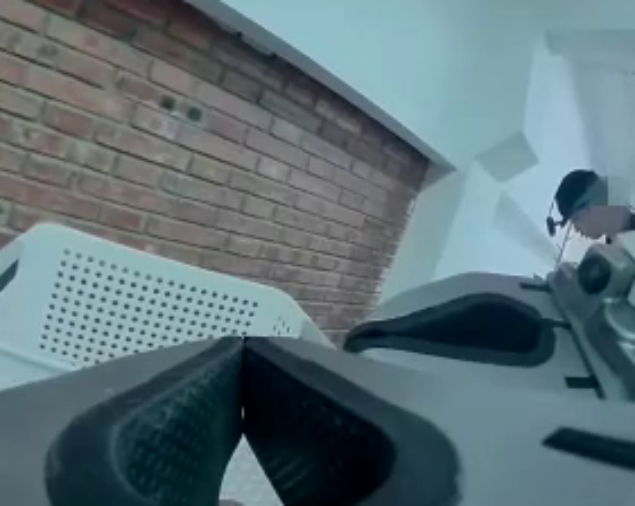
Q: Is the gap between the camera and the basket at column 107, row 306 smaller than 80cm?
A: yes
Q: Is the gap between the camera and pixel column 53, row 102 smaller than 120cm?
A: yes
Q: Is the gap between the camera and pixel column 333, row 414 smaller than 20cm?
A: yes
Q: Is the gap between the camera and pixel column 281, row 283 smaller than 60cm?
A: no
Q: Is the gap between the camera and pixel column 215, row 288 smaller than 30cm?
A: no
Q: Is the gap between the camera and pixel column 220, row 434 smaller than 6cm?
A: no
